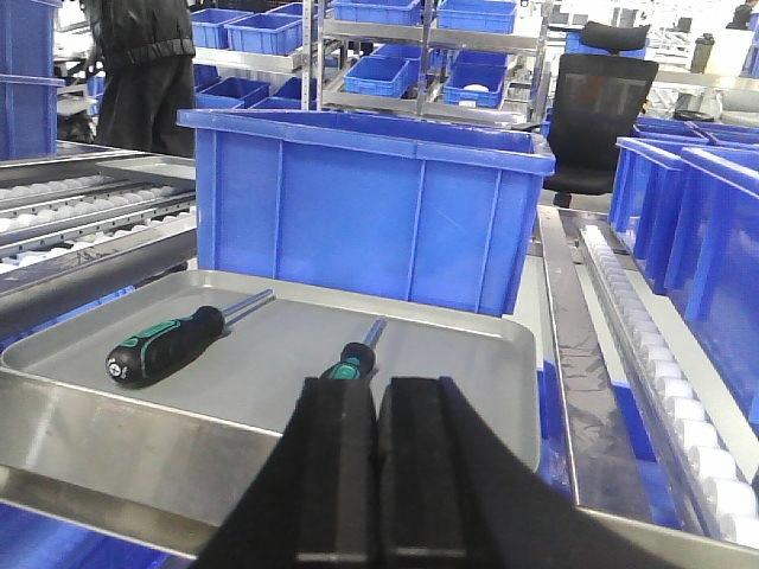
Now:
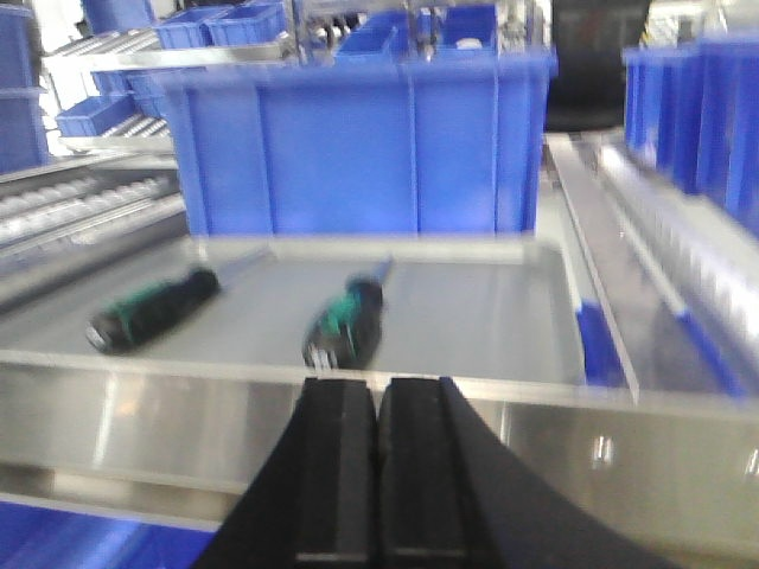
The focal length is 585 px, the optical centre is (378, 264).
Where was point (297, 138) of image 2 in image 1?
[312, 193]
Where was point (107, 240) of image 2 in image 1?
[118, 255]
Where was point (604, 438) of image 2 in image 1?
hidden
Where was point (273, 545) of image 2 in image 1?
on the gripper
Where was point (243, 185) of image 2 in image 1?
[255, 226]
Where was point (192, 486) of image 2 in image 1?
[184, 516]
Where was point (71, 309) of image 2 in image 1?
[85, 328]
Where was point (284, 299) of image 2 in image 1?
[282, 346]
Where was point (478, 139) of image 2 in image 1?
[476, 222]
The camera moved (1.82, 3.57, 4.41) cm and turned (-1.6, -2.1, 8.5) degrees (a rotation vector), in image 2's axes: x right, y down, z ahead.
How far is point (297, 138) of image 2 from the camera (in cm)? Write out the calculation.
Same point in image 1: (312, 193)
Lens distortion: small
Without the rotation = (312, 193) rotated by (1.6, 2.1, -8.5) degrees = (322, 186)
Shift in y = 186 - 138 = 48 px
Pixels from centre = 186 - 264 = -78 px
Depth = (focal length · move down - pixels from centre · move ahead) / shift = (585 · 3.57 - (-78) · 4.41) / 48 = (2088.45 - (-343.98)) / 48 = 2432.43 / 48 = 50.7 cm
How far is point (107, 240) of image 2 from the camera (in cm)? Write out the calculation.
Same point in image 1: (118, 255)
Lens distortion: small
Without the rotation = (118, 255) rotated by (1.6, 2.1, -8.5) degrees = (144, 275)
Shift in x = 144 - 107 = 37 px
Pixels from centre = 144 - 378 = -234 px
Depth = (focal length · move right - pixels from centre · move ahead) / shift = (585 · 1.82 - (-234) · 4.41) / 37 = (1064.7 - (-1031.94)) / 37 = 2096.64 / 37 = 56.7 cm
